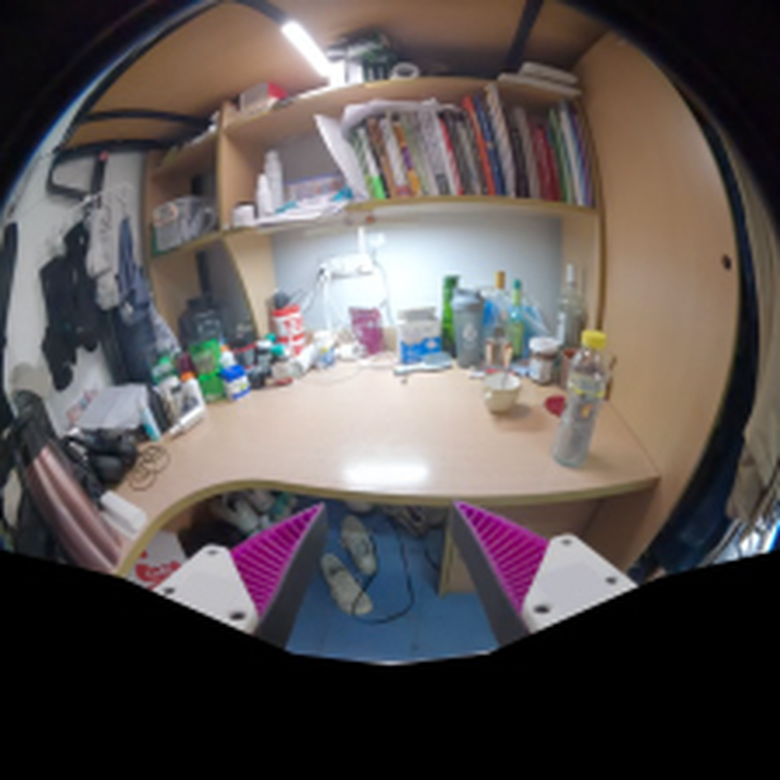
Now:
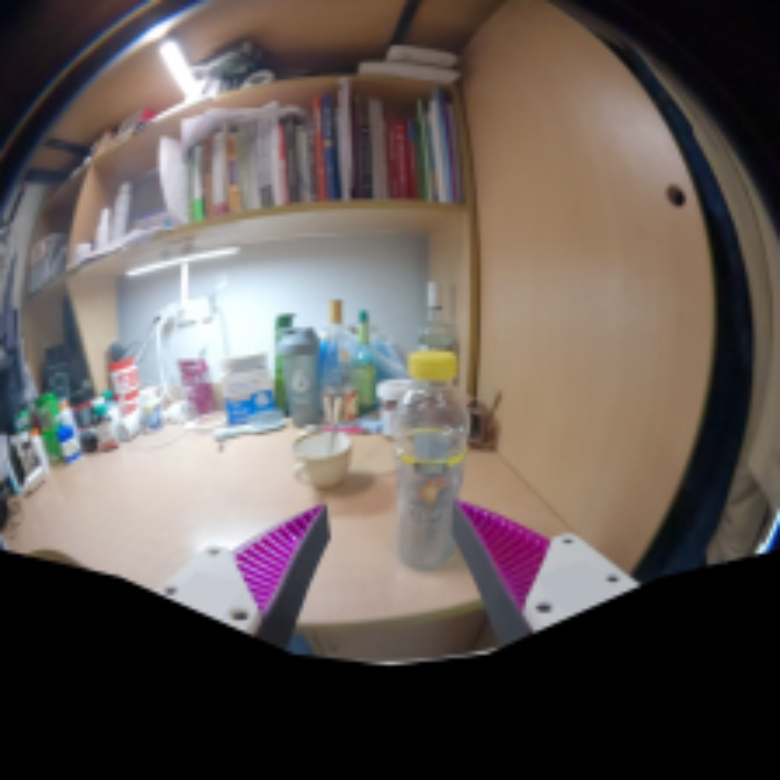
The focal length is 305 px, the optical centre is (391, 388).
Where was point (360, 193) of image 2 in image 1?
[520, 191]
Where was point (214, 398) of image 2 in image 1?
[383, 341]
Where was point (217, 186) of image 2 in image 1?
[396, 169]
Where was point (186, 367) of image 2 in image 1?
[358, 314]
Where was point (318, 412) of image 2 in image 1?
[479, 356]
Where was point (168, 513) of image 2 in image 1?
[378, 430]
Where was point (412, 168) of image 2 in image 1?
[555, 172]
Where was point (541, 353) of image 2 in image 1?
[646, 334]
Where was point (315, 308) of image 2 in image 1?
[468, 269]
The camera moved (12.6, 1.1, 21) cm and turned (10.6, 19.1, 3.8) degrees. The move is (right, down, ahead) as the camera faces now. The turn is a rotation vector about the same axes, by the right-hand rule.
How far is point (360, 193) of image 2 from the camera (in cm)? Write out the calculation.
Same point in image 1: (520, 191)
Lens distortion: too large to triangulate
Estimated depth ~ 49.7 cm
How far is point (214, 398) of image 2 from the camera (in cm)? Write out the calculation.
Same point in image 1: (383, 341)
Lens distortion: too large to triangulate
Estimated depth ~ 73.2 cm
